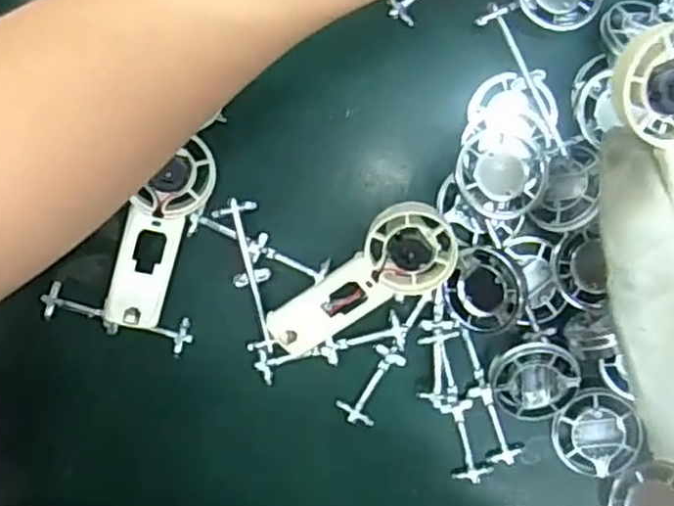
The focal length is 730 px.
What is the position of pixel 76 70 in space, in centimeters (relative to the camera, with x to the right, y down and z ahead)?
(-7.9, -5.5, 22.3)

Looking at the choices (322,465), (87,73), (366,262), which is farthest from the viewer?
(322,465)

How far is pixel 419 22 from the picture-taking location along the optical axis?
1.069 feet

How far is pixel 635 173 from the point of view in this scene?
0.789 ft

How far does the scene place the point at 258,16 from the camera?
0.221 metres

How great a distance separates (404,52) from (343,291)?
0.112m

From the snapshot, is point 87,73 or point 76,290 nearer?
point 87,73

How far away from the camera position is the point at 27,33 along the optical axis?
8.91 inches

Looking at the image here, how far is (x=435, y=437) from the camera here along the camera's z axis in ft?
1.109

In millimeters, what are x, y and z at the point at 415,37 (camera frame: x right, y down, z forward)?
(36, -98, 327)

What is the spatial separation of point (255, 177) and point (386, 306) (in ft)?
0.280

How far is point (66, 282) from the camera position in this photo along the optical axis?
0.355 meters

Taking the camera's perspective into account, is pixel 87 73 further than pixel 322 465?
No

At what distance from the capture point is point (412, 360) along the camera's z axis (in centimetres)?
33.7

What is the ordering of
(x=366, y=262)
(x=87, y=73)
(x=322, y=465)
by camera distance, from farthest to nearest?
1. (x=322, y=465)
2. (x=366, y=262)
3. (x=87, y=73)

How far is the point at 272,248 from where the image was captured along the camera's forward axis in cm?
34.0

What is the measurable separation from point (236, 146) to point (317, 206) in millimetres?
46

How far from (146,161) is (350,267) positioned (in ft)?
0.329

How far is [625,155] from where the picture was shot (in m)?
0.244

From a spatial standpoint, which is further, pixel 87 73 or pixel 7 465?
pixel 7 465

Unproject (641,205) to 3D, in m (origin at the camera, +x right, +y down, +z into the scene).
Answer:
(0.102, -0.016, 0.237)

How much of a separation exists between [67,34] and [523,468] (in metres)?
0.263

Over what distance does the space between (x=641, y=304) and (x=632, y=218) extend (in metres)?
0.029
